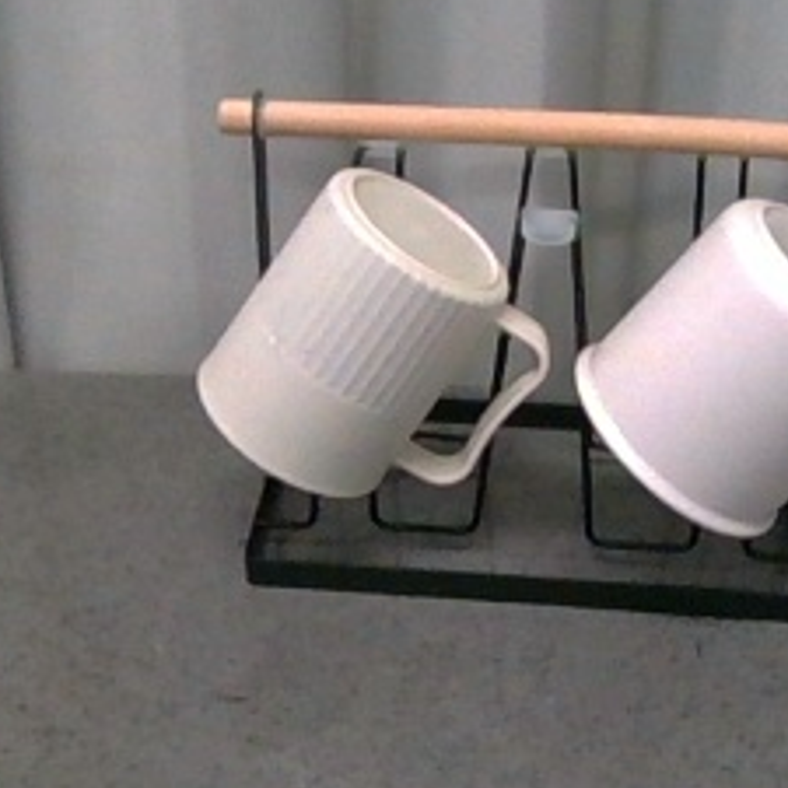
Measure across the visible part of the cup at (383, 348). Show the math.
Actual size ≈ 11.3 cm
Edge pixels: (283, 477), (475, 231)
Size in pixels = √((475 − 283)² + (477 − 231)²) = 312 px
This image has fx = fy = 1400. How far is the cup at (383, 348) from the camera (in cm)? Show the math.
Distance = focal length × actual size / size in pixels = 1400 × 11.3 / 312 = 50.7 cm
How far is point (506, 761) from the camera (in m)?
0.472
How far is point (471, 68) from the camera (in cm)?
62.6
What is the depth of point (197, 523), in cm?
59.0
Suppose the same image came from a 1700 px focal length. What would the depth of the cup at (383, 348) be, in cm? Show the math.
Distance = focal length × actual size / size in pixels = 1700 × 11.3 / 312 = 61.6 cm
